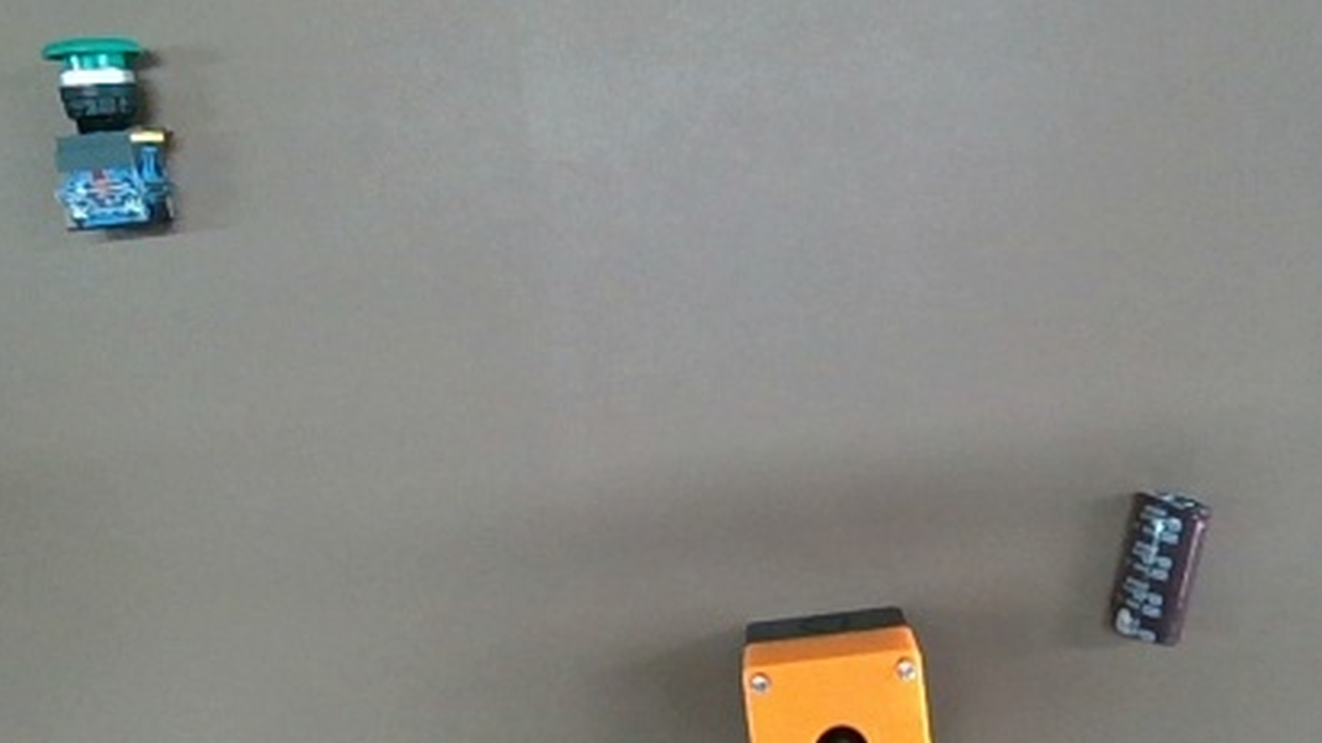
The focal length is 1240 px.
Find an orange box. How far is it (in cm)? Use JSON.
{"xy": [833, 680], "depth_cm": 49.9}
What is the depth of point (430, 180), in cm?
54.2
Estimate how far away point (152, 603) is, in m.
0.561
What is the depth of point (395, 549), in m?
0.558
